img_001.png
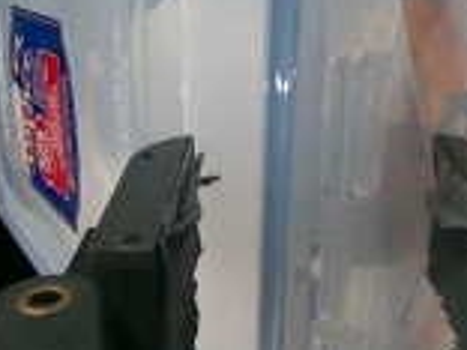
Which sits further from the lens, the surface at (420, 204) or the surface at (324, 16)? Between the surface at (324, 16) and the surface at (420, 204), the one lying at greater depth is the surface at (420, 204).
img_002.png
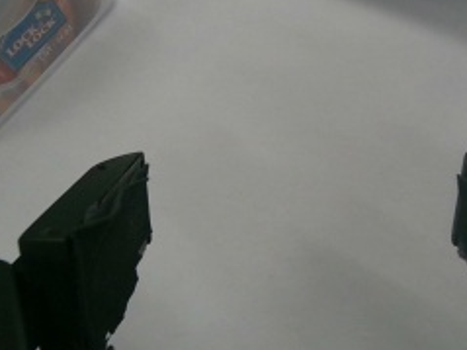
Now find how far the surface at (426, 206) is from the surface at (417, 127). Measured point to point, the surface at (417, 127) and the surface at (426, 206) are 0.035 m apart.
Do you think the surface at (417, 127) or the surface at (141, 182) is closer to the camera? Looking at the surface at (417, 127) and the surface at (141, 182), the camera sits closer to the surface at (141, 182).
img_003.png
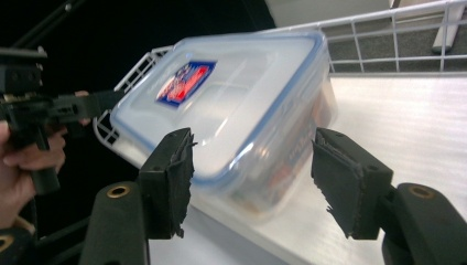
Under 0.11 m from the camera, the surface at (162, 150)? yes
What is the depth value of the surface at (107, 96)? In this image, the depth of the surface at (107, 96) is roughly 0.292 m.
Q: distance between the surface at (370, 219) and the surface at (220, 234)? The estimated distance from the surface at (220, 234) to the surface at (370, 219) is 0.367 m.
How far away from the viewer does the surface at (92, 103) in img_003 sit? The distance from the camera to the surface at (92, 103) in img_003 is 0.237 m.
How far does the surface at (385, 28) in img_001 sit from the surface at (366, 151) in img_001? A straight line from the surface at (366, 151) in img_001 to the surface at (385, 28) in img_001 would be 0.017 m long.
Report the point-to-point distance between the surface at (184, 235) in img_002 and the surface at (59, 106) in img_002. The segment joining the surface at (184, 235) in img_002 and the surface at (59, 106) in img_002 has a length of 0.092 m.
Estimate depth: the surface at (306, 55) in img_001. Relative to the camera, the surface at (306, 55) in img_001 sits at a depth of 0.084 m.
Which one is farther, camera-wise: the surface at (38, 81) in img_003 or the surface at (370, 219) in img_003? Depth comparison of the surface at (38, 81) in img_003 and the surface at (370, 219) in img_003: the farther is the surface at (38, 81) in img_003.
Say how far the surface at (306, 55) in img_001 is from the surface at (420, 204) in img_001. The distance of the surface at (306, 55) in img_001 from the surface at (420, 204) in img_001 is about 0.035 m.
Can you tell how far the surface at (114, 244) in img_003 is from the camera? The depth of the surface at (114, 244) in img_003 is 0.052 m.
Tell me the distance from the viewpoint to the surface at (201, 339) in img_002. The z-distance from the camera to the surface at (201, 339) in img_002 is 0.157 m.
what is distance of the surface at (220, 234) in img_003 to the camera The estimated depth of the surface at (220, 234) in img_003 from the camera is 0.406 m.
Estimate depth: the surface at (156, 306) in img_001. The surface at (156, 306) in img_001 appears at a camera distance of 0.073 m.
